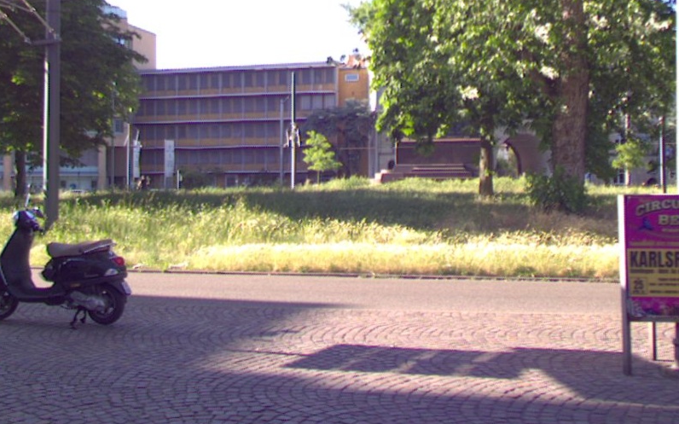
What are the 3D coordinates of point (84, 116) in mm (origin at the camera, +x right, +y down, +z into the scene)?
(-7906, -2877, 25956)

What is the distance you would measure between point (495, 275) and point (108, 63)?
19529mm

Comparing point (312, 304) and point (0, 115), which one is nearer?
point (312, 304)

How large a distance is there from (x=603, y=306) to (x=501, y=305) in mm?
1238

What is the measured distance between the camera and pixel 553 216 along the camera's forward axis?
61.0 ft

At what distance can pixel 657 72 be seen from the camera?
22.0 meters

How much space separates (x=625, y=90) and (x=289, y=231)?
9.33m

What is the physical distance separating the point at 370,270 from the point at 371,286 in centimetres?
79

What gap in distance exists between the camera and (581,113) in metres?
20.5

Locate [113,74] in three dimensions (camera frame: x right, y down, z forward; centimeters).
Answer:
(-788, -467, 2931)

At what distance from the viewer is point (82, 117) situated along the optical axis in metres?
29.8

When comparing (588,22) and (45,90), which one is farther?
(45,90)

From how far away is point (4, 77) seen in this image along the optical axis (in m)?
25.0

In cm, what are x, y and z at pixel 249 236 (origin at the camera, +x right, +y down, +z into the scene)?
(-214, 57, 2017)

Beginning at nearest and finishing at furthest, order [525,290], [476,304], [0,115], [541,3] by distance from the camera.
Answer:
[476,304]
[525,290]
[541,3]
[0,115]

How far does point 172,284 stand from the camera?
555 inches

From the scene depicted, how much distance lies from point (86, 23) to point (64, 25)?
952mm

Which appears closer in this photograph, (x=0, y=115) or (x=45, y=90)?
(x=45, y=90)

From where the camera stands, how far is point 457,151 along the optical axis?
4652 centimetres

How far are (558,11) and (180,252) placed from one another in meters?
10.7

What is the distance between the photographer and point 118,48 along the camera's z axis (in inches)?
1137

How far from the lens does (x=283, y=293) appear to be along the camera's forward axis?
41.3 ft

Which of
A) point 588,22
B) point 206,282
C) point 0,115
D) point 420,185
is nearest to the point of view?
point 206,282
